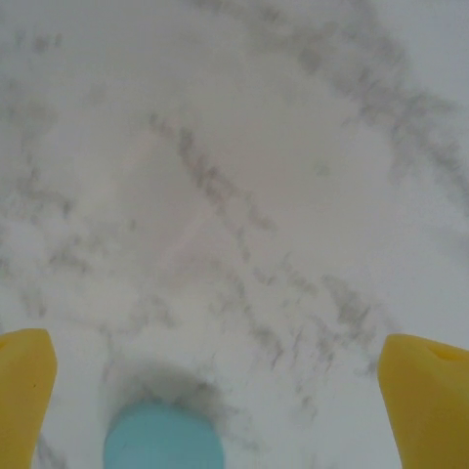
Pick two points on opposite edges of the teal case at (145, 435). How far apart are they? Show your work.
Physical size ~ 5.6 cm
Edges: (106, 435), (218, 435)
Apparent size = 218 - 106 = 112 px
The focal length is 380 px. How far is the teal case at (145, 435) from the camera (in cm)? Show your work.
Depth = focal length * physical size / apparent size = 380 * 5.6 / 112 = 19.0 cm
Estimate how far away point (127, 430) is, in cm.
18.3
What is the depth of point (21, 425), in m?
0.08
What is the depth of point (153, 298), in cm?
20.8
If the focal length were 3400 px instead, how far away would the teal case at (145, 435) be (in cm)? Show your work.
Depth = focal length * physical size / apparent size = 3400 * 5.6 / 112 = 170.0 cm
